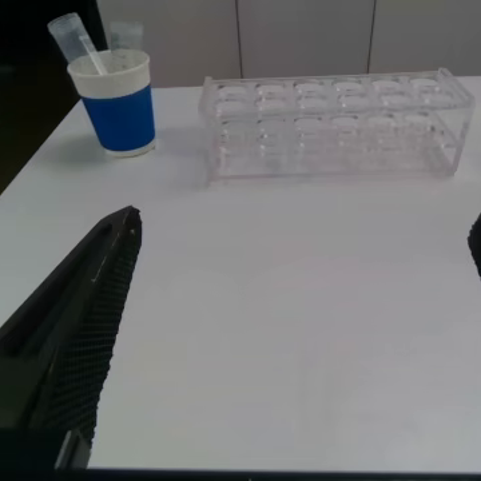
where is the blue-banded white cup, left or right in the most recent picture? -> left
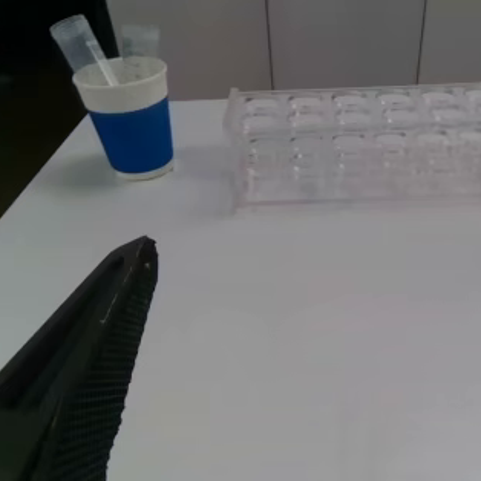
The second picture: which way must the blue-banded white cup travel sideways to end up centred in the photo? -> right
